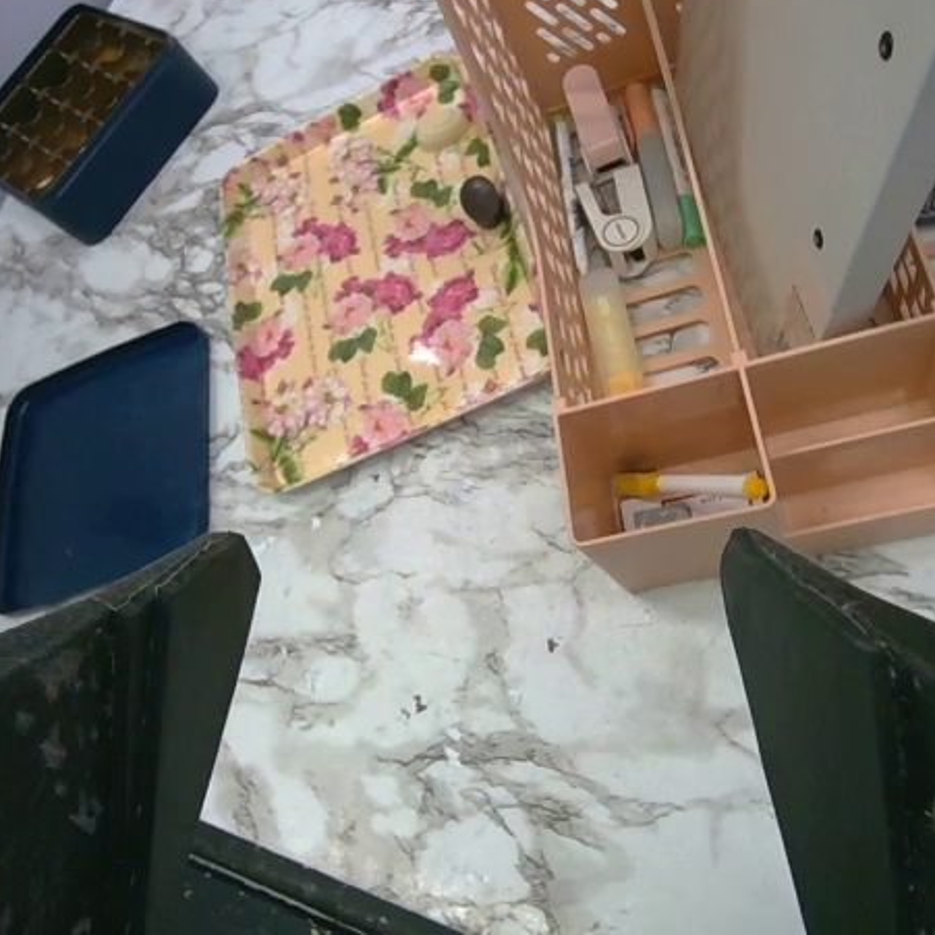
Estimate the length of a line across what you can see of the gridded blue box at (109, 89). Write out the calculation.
True size ≈ 18.2 cm
Edges: (23, 199), (158, 29)
Apparent size = √((158 - 23)² + (199 - 29)²) = 217 px
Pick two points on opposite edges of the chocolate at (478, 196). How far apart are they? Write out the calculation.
True size ≈ 3.5 cm
Edges: (464, 182), (502, 220)
Apparent size = √((502 - 464)² + (220 - 182)²) = 54 px
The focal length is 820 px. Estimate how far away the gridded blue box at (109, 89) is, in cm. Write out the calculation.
Distance = focal length × true size / apparent size = 820 × 18.2 / 217 = 68.8 cm
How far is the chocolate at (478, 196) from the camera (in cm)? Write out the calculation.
Distance = focal length × true size / apparent size = 820 × 3.5 / 54 = 53.1 cm
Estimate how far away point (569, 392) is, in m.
0.393
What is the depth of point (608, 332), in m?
0.446
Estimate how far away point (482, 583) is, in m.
0.441
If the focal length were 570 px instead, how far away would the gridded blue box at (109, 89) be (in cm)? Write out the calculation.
Distance = focal length × true size / apparent size = 570 × 18.2 / 217 = 47.8 cm
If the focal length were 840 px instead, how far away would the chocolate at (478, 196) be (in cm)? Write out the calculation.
Distance = focal length × true size / apparent size = 840 × 3.5 / 54 = 54.4 cm
